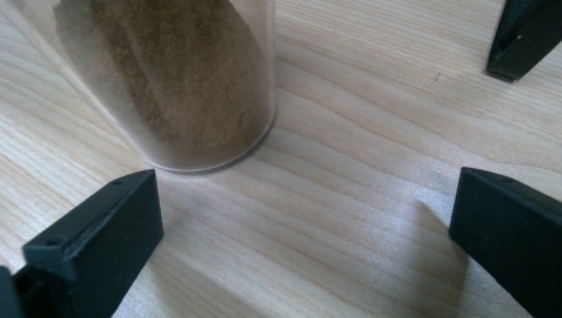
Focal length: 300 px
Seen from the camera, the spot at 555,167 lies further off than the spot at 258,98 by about 2.4 centimetres.
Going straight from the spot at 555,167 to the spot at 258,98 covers 12.5 centimetres.
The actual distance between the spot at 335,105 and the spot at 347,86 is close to 1.3 centimetres.
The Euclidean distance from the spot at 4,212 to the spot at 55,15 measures 9.6 centimetres.
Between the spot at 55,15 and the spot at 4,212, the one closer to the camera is the spot at 55,15.
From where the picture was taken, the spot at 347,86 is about 14.3 centimetres away.
